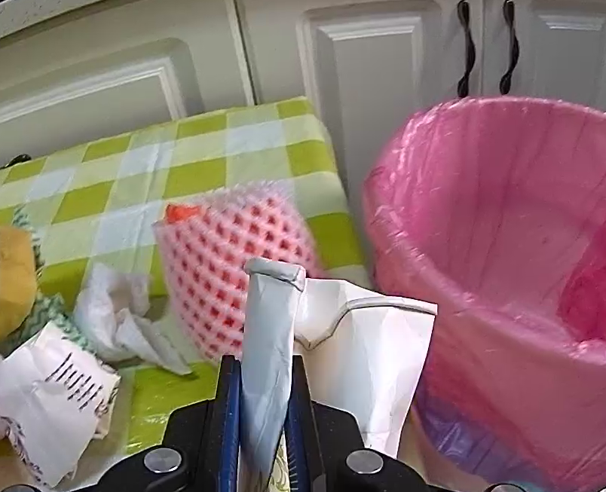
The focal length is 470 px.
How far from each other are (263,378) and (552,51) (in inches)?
24.75

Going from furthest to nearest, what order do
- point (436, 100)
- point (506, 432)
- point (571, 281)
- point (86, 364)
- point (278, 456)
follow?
point (436, 100), point (571, 281), point (86, 364), point (506, 432), point (278, 456)

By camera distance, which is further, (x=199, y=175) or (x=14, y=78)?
(x=14, y=78)

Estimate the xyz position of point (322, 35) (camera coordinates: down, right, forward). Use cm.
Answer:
(-24.3, 2.6, 49.9)

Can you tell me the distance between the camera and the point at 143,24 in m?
0.452

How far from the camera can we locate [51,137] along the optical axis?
522 millimetres

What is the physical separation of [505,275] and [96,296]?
346 mm

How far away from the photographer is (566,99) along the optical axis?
0.582 metres

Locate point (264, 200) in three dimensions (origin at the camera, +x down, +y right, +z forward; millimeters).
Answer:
(-22, -19, 229)

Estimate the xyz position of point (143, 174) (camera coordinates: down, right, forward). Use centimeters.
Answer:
(-7.0, -15.4, 42.9)

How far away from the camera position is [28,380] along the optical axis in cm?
18.8

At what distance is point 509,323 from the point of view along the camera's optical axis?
167 mm

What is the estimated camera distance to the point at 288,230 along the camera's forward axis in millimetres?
234

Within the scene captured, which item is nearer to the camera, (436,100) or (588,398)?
(588,398)

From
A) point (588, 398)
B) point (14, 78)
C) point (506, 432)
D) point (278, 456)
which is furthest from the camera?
point (14, 78)

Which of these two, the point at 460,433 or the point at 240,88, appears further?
the point at 240,88

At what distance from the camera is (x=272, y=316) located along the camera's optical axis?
10.9 cm

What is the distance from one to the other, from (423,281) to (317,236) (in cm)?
14.8

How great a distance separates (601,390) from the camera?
0.149 m

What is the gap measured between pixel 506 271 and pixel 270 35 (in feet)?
1.160

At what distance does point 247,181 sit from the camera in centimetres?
39.6

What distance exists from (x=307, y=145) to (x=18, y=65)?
360 mm

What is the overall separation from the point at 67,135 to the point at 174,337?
1.261 feet
